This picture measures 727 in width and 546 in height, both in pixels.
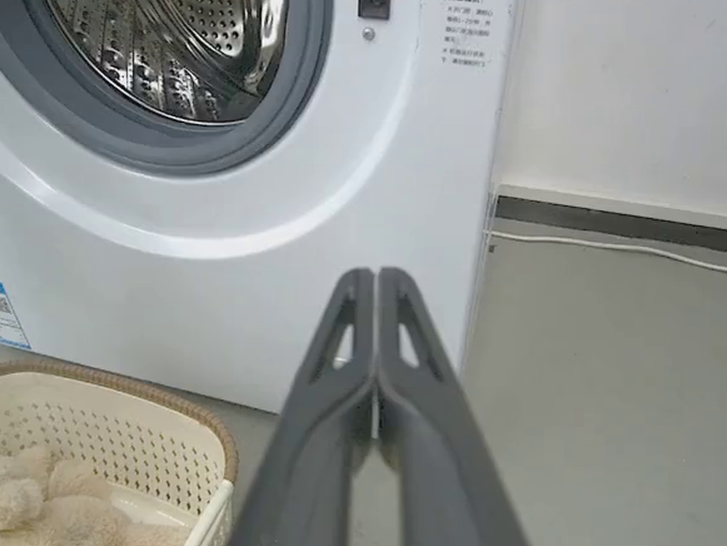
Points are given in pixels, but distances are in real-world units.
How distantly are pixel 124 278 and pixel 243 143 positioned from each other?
0.22 meters

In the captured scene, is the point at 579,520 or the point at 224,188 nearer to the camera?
the point at 224,188

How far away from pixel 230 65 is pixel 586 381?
25.50 inches

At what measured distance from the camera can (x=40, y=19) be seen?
0.57m

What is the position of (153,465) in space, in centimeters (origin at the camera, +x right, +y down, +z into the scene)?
(-20.6, 18.7, 60.4)

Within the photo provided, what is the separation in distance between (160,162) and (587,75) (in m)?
0.65

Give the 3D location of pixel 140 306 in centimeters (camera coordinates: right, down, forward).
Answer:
(-23.6, 3.4, 64.9)

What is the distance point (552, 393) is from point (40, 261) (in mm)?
617

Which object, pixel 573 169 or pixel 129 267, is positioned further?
pixel 573 169

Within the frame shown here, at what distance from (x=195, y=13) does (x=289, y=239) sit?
453 millimetres

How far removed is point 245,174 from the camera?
1.743 ft

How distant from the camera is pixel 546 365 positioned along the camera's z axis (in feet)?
2.67

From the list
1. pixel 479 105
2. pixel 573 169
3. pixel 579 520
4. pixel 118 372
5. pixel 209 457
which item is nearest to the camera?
pixel 479 105

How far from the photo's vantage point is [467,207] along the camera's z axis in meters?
0.47

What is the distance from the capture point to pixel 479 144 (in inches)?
17.11

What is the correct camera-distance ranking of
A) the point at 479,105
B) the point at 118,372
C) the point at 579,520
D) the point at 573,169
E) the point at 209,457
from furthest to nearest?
the point at 573,169
the point at 118,372
the point at 579,520
the point at 209,457
the point at 479,105

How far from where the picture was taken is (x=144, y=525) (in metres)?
0.55

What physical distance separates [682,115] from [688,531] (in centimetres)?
58.0

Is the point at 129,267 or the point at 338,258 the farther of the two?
the point at 129,267

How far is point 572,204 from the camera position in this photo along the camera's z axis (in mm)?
1018

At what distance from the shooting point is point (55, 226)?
614 mm

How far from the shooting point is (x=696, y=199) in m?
0.96

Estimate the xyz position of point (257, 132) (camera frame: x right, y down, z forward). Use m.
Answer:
(-0.088, -0.117, 0.505)
